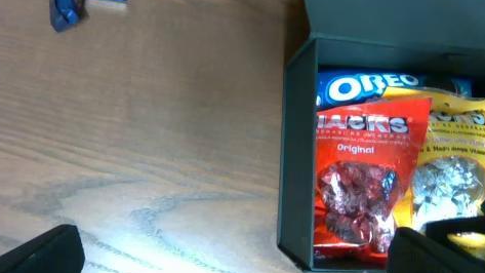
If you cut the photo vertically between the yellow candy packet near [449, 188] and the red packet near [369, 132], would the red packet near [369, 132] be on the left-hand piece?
yes
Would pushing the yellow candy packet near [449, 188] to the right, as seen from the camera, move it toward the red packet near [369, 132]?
no
